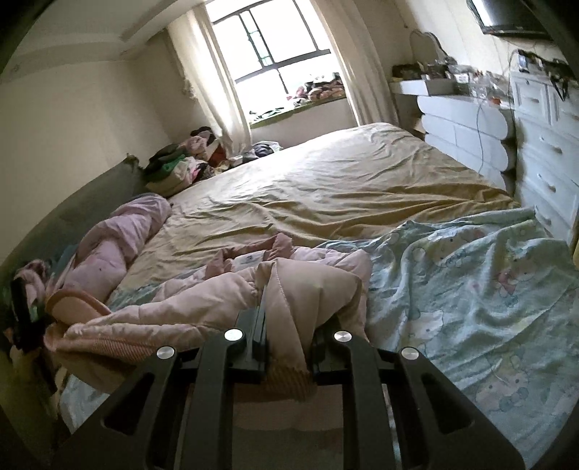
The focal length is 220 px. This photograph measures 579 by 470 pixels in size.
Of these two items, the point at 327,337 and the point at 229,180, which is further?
the point at 229,180

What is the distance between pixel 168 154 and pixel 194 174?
341 millimetres

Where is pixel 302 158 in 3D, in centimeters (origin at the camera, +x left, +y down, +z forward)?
(-7.6, -42.4, 113.8)

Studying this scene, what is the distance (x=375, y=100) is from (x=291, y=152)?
1477mm

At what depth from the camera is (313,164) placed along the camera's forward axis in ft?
3.267

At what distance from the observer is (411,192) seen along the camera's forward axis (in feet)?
1.756

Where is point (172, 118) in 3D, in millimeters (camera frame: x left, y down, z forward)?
(1519, -1576, 2315)

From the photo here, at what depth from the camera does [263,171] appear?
121.5cm

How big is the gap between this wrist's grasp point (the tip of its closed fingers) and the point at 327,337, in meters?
0.056

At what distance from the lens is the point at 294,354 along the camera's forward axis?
0.239 ft

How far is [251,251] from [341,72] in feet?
7.602

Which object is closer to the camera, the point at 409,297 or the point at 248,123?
the point at 409,297

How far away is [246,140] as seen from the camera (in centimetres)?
231.6

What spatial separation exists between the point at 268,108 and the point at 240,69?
0.803m

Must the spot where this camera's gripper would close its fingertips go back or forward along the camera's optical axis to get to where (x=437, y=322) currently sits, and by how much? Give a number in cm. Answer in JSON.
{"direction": "forward", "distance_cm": 12.5}

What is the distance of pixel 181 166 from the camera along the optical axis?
1.782 m

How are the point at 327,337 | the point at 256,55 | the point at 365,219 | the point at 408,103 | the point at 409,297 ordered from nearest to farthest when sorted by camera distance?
the point at 327,337 → the point at 409,297 → the point at 365,219 → the point at 408,103 → the point at 256,55

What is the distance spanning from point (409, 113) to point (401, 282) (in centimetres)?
249.4

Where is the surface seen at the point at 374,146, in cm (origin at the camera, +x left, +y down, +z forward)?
(-39.9, -42.4, 91.4)

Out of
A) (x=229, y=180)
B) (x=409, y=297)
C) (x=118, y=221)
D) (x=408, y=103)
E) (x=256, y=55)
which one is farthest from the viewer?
(x=256, y=55)

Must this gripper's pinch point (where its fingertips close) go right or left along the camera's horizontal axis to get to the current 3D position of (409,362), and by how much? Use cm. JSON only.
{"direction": "right", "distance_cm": 3.8}

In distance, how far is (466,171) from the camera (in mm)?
493

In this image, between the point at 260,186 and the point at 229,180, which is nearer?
the point at 260,186

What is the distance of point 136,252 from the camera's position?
0.977 metres

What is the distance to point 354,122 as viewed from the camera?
2.256m

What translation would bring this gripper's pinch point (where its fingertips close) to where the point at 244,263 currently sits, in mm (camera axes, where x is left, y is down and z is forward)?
(107, 24, 404)
